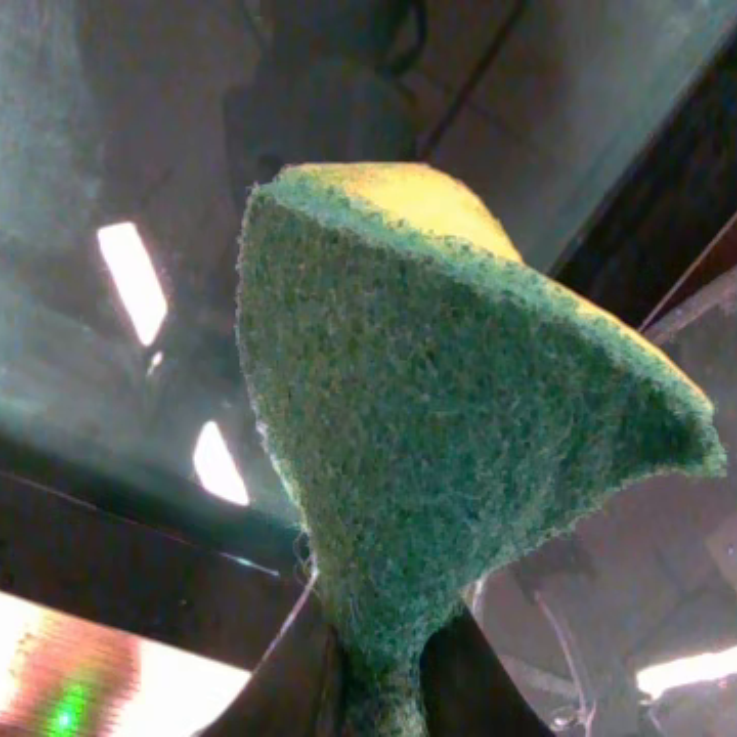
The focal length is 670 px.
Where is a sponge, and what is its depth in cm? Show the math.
Location: (435, 410)
Endpoints: (269, 452), (720, 441)
Size in the image = sqrt((720 - 269)^2 + (452 - 441)^2) = 451 px
Physical size: about 4.9 cm
Depth = focal length * physical size / size in the image = 670 * 4.9 / 451 = 7.3 cm
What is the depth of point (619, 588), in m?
0.264
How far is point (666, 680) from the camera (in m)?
0.295
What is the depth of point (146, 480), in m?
0.220
